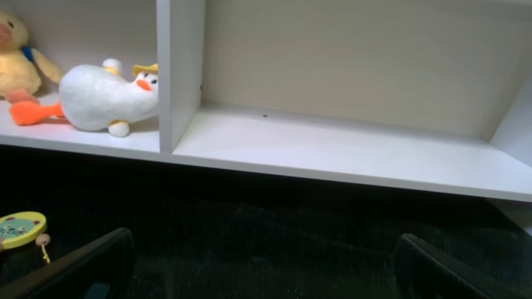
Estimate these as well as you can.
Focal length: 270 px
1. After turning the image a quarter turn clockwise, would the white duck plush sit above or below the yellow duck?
below
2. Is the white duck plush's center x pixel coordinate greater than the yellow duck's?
yes
